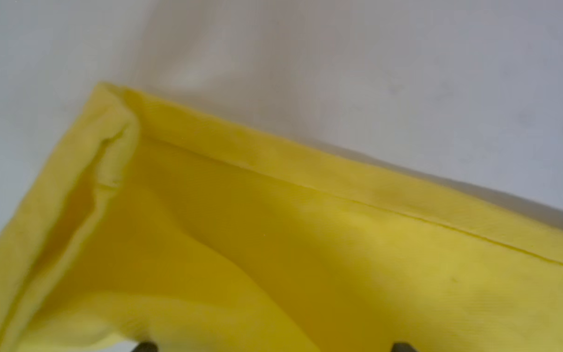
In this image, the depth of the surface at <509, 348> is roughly 0.12 metres.
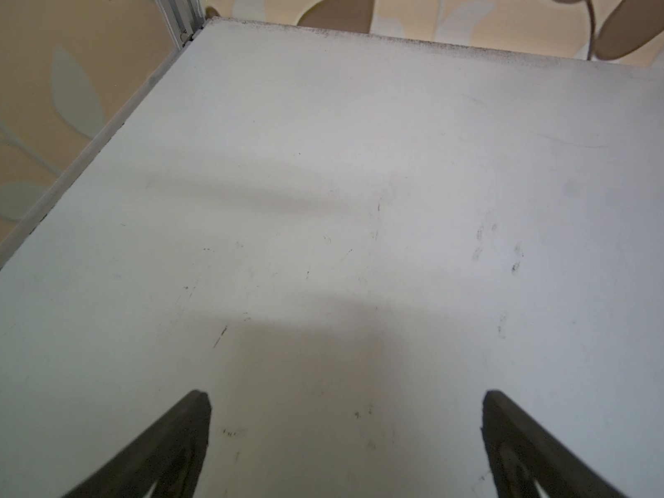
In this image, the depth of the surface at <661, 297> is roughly 0.16 metres.
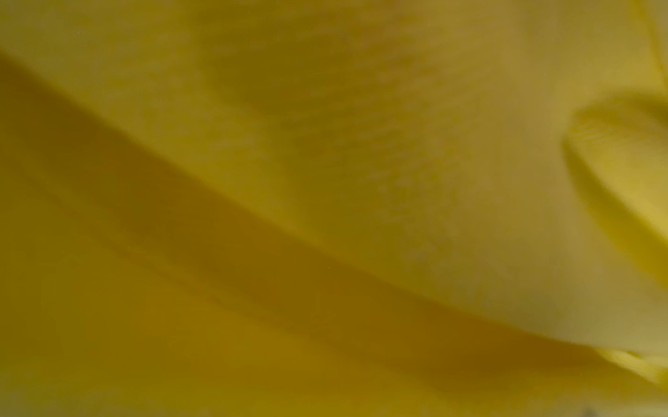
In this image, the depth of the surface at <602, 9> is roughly 0.07 metres.
